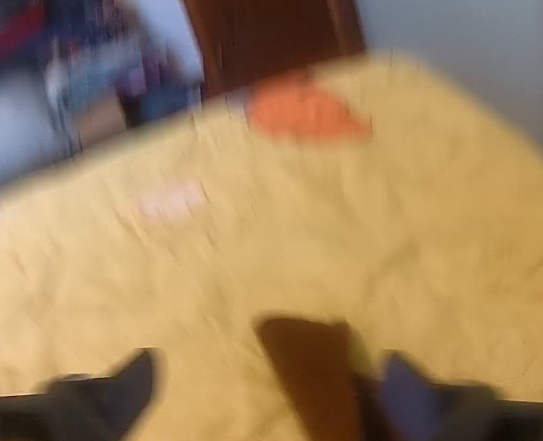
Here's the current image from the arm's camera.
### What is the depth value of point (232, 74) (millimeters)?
Around 2307 millimeters

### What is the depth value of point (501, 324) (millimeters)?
Around 206 millimeters

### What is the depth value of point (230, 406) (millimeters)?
Around 218 millimeters

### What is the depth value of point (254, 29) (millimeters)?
Around 2232 millimeters

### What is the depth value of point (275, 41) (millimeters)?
Around 2284 millimeters

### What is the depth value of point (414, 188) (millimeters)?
Around 302 millimeters

